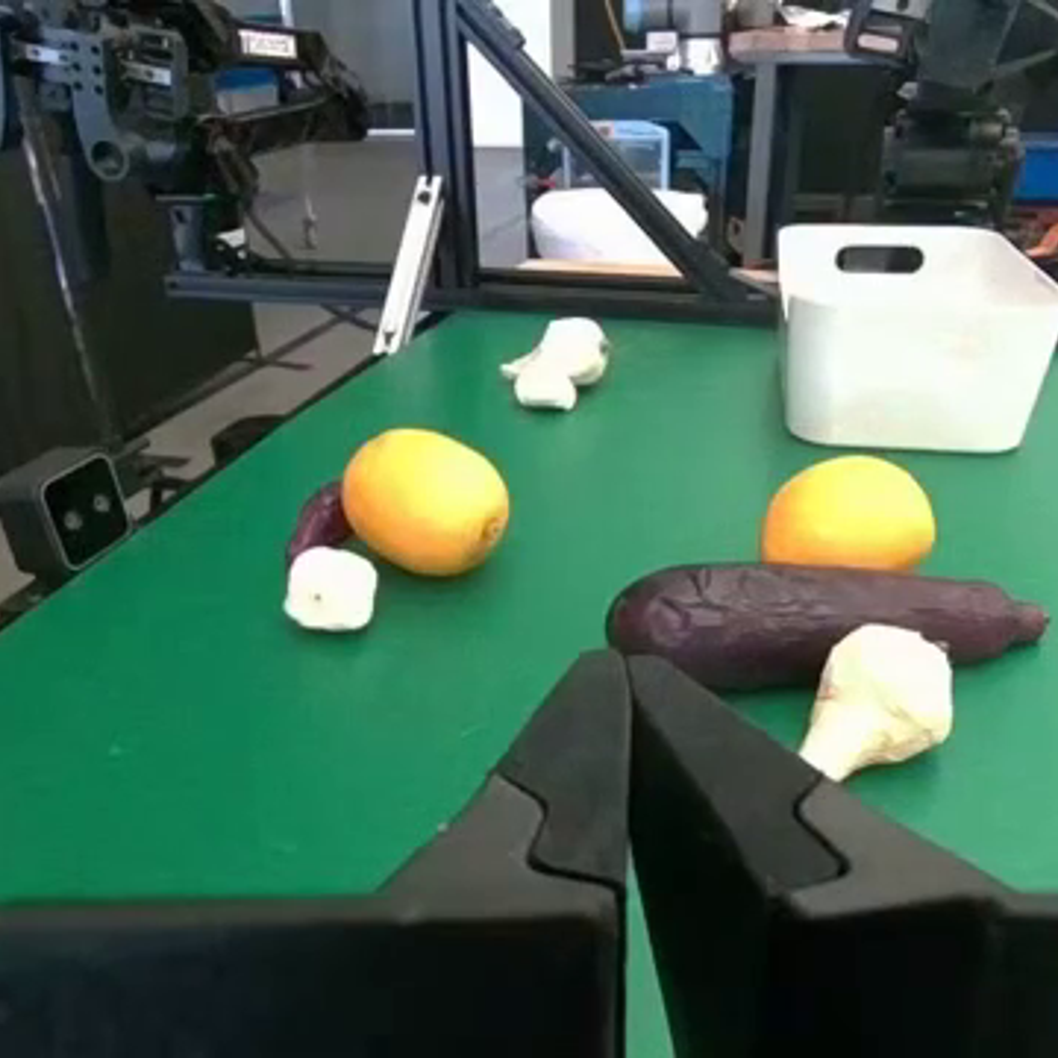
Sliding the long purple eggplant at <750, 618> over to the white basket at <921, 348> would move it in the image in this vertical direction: up.
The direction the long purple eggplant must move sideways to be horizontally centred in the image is left.
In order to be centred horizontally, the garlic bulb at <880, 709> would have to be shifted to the left.
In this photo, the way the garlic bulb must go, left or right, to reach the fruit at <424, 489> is left.
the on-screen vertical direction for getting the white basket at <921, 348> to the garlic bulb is down
